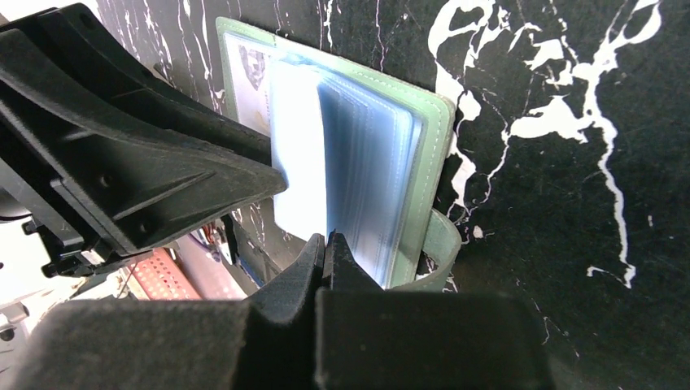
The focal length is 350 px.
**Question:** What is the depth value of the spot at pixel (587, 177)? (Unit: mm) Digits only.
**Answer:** 89

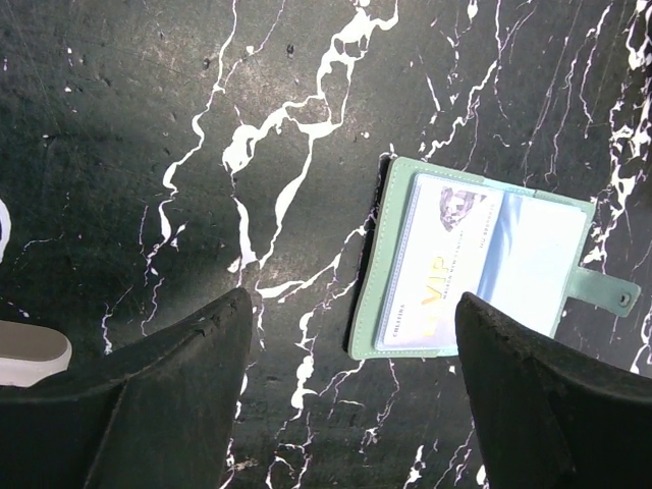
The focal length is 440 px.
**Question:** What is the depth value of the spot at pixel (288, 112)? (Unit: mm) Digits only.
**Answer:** 186

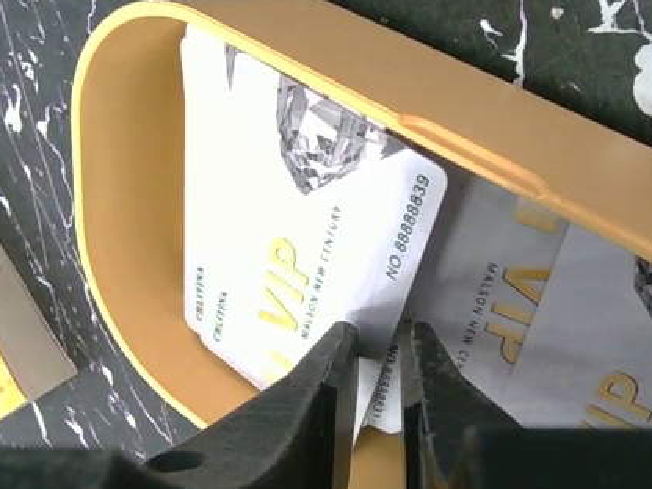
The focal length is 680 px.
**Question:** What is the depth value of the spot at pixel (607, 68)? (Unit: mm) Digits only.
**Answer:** 122

